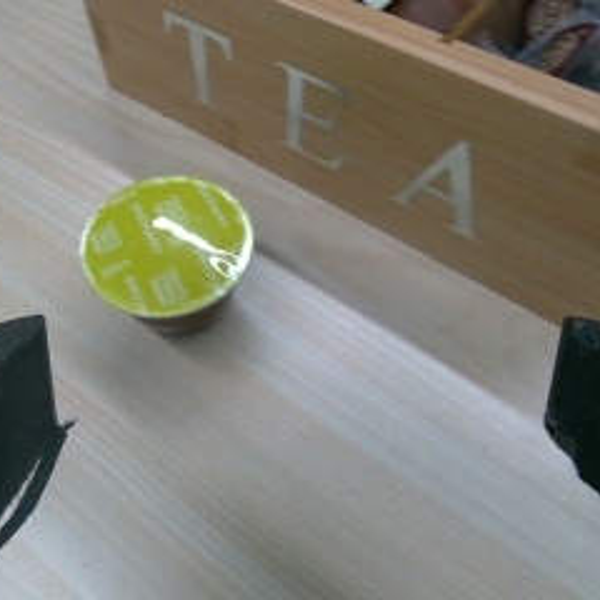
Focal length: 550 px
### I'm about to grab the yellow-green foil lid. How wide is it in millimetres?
Roughly 51 mm.

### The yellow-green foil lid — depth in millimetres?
About 165 mm.

